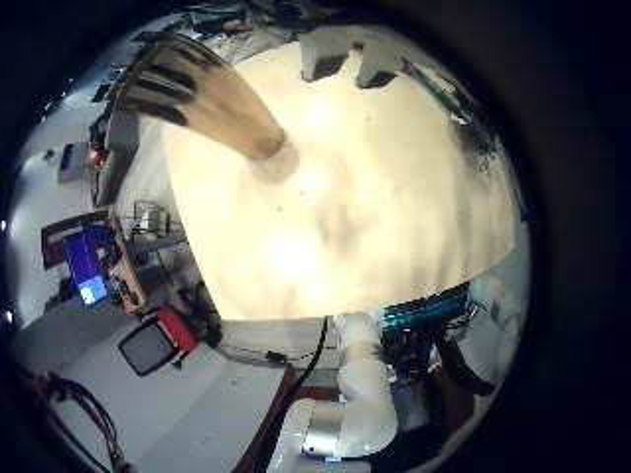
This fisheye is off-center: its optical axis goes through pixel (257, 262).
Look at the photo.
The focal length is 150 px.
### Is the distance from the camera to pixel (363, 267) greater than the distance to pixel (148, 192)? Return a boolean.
False

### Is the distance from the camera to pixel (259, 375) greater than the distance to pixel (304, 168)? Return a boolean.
True

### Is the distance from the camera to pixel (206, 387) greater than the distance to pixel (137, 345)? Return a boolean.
True

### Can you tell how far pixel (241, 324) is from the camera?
Pixel (241, 324) is at a depth of 1.49 m.

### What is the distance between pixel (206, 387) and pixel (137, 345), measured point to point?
Straight-line distance, pixel (206, 387) to pixel (137, 345): 0.85 m.

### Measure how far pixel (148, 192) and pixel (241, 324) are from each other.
The vector from pixel (148, 192) to pixel (241, 324) has a length of 2.07 m.

